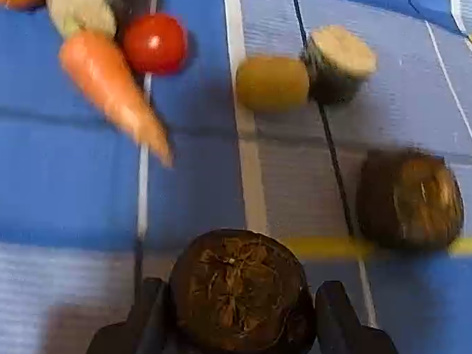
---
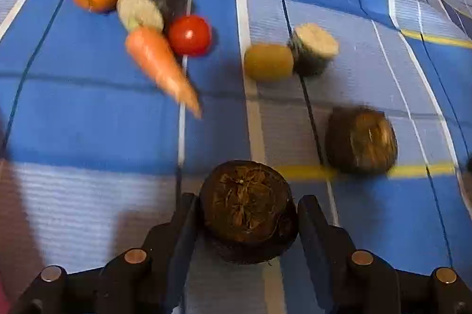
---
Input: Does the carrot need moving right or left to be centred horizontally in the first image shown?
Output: right
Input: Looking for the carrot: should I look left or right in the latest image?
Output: left
